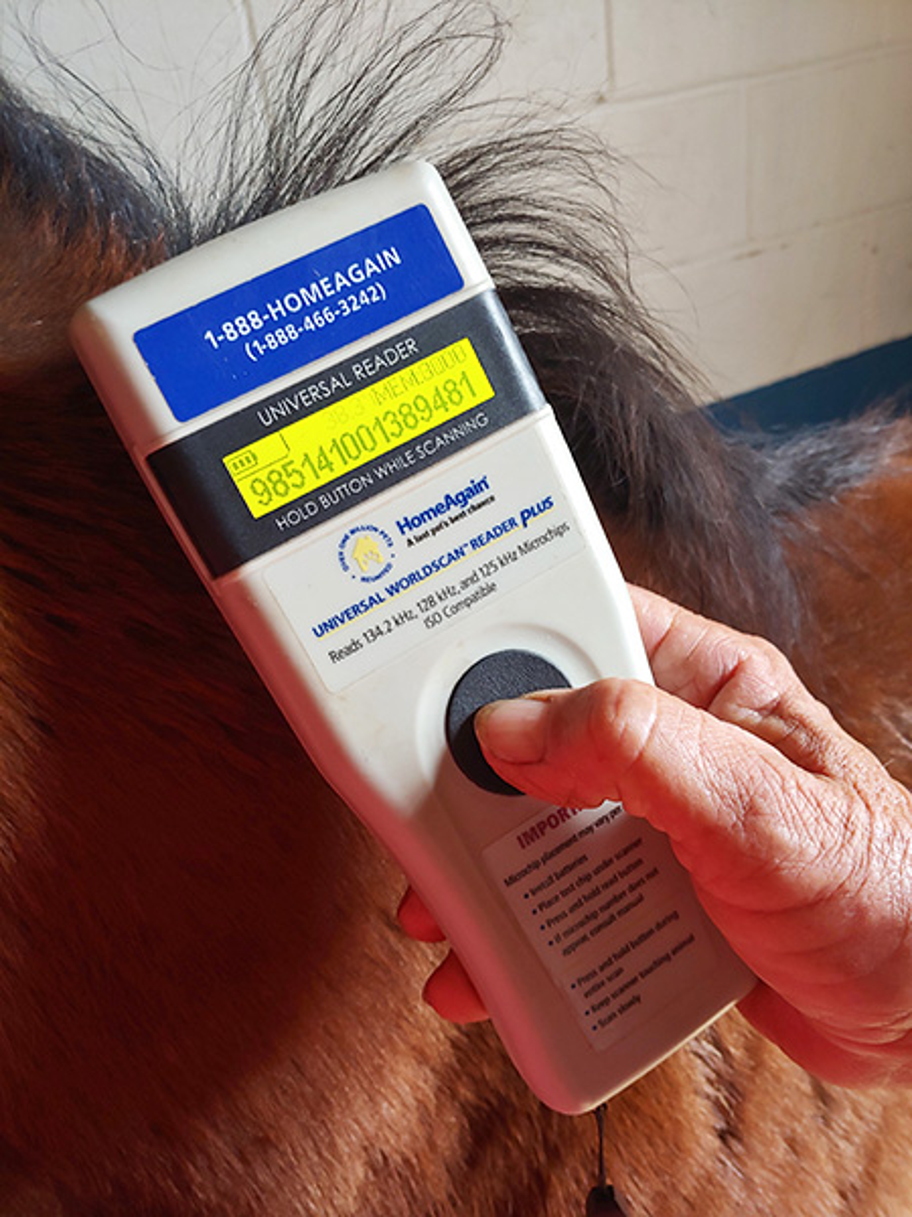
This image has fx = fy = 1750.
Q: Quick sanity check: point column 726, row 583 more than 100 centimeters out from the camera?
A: no
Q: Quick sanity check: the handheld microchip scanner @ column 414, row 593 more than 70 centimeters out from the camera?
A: no
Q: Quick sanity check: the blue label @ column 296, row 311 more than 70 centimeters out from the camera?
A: no
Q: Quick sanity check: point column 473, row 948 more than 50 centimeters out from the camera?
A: no
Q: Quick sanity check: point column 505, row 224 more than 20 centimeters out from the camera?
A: yes
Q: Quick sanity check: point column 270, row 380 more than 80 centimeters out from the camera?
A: no
